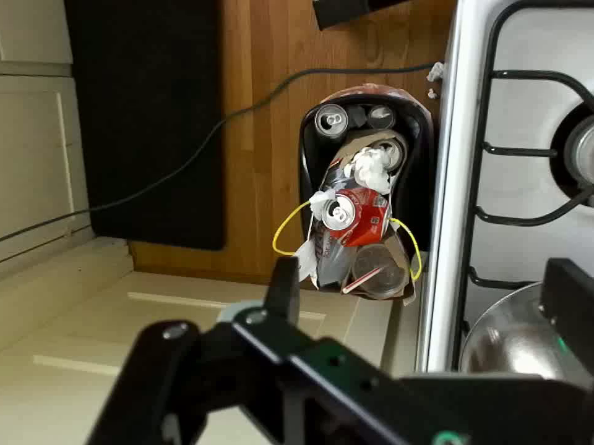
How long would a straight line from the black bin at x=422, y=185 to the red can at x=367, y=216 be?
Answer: 12.5cm
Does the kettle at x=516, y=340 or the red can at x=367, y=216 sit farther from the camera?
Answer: The red can
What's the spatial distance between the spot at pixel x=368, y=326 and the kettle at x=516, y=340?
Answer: 76.7cm
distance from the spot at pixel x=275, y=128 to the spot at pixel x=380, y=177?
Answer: 83.0cm
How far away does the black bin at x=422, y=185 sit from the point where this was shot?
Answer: 75.2cm
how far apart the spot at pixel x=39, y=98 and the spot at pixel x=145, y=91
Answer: 31.8cm
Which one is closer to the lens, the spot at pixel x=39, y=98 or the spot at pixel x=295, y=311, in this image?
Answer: The spot at pixel x=295, y=311
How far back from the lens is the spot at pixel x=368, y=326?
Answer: 109.4cm
